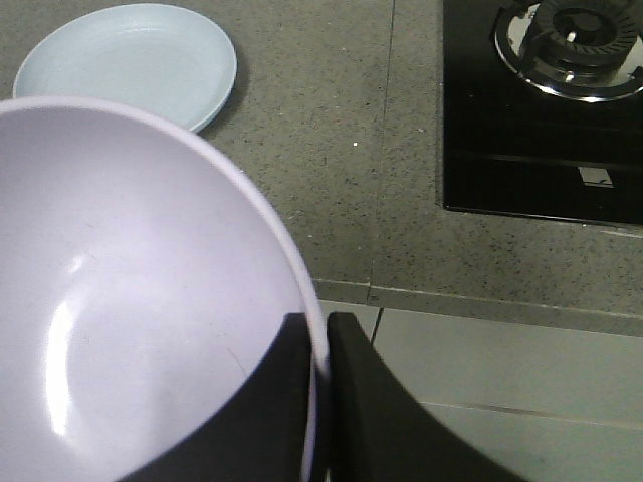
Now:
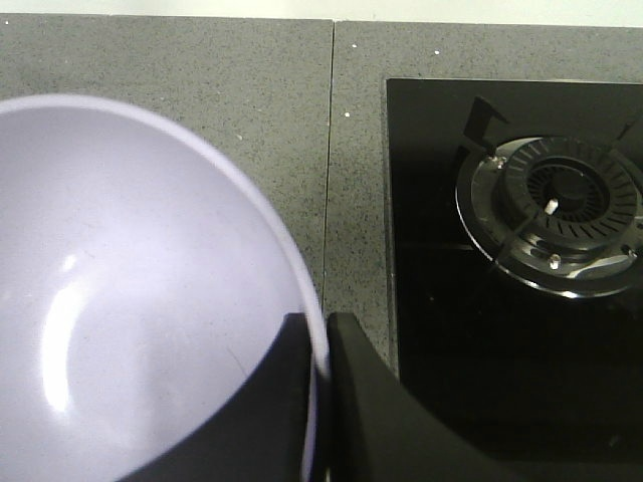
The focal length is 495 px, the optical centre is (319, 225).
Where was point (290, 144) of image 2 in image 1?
[362, 2]
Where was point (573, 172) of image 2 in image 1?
[588, 15]
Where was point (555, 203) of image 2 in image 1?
[573, 34]
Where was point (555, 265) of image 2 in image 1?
[569, 78]
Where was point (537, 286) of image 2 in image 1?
[554, 94]
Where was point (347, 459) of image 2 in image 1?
on the gripper
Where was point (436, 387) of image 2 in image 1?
[472, 149]
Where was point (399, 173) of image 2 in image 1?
[449, 22]
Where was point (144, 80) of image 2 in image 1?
out of view
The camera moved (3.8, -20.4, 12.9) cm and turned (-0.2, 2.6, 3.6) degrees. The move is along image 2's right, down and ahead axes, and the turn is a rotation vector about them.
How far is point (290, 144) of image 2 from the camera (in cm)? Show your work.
In image 1: (362, 2)
Lens distortion: small
Corrected for the turn = (362, 2) rotated by (0.2, -2.6, -3.6) degrees = (325, -1)
Parallax in y = -1 − 144 = -145 px
Pixels from centre = -1 − 225 = -226 px
Depth = (focal length × move down − pixels from centre × move ahead) / parallax = (495 × (-20.4) − (-226) × 12.9) / (-145) = (-10098 − (-2915.4)) / (-145) = -7182.6 / (-145) = 49.5 cm
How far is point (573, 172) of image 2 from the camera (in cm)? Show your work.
In image 1: (588, 15)
Lens distortion: small
Corrected for the turn = (588, 15) rotated by (0.2, -2.6, -3.6) degrees = (547, 2)
Parallax in y = 2 − 172 = -170 px
Pixels from centre = 2 − 225 = -223 px
Depth = (focal length × move down − pixels from centre × move ahead) / parallax = (495 × (-20.4) − (-223) × 12.9) / (-170) = (-10098 − (-2876.7)) / (-170) = -7221.3 / (-170) = 42.5 cm
